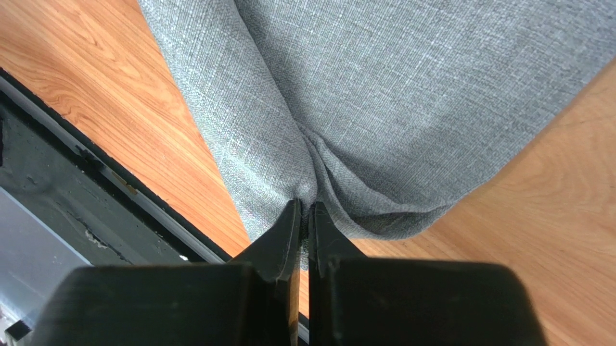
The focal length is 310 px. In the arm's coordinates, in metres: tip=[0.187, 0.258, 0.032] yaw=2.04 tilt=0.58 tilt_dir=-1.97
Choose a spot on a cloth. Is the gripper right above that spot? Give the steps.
Cloth: at (368, 102)
Where the gripper would land: (318, 187)
Offset right in the image ~ 0.025 m
Offset up in the image ~ 0.049 m
Image right, in the arm's axes = (cos(yaw), sin(yaw)) = (cos(2.04), sin(2.04)) = (-0.452, 0.892)
Image up, in the arm's axes = (-sin(yaw), cos(yaw)) = (-0.892, -0.452)
Move = offset right * image right + offset up * image up = 0.025 * (-0.452, 0.892) + 0.049 * (-0.892, -0.452) = (-0.055, 0.000) m
Target = tip + move = (0.187, 0.258) + (-0.055, 0.000) = (0.132, 0.258) m
Distance to move = sqrt((-0.055)**2 + 0.000**2) = 0.055 m
Lined up (within 0.02 m)? 0.055 >= 0.02, so no
